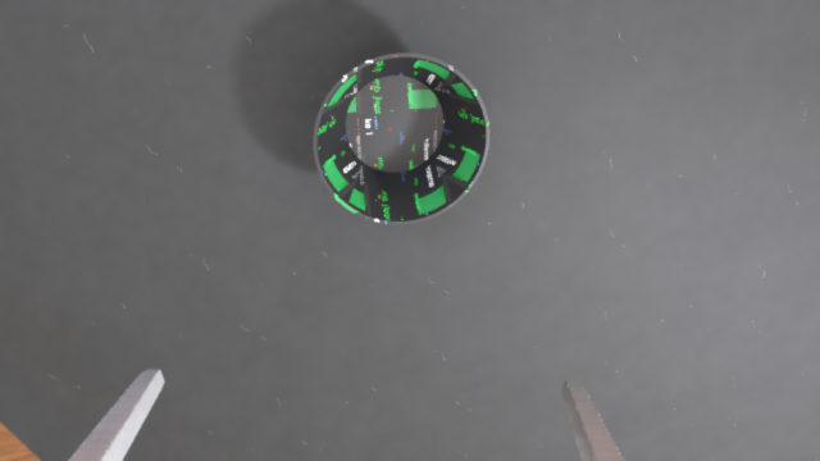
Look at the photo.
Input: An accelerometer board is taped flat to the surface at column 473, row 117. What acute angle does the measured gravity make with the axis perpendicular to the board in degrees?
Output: 67
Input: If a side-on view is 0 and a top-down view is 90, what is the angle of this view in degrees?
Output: 59
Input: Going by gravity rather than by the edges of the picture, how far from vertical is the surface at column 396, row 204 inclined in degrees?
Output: 24
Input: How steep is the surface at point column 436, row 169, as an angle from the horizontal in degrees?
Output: 66
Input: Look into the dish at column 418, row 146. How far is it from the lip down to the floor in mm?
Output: 44
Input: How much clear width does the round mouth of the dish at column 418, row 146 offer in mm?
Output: 111
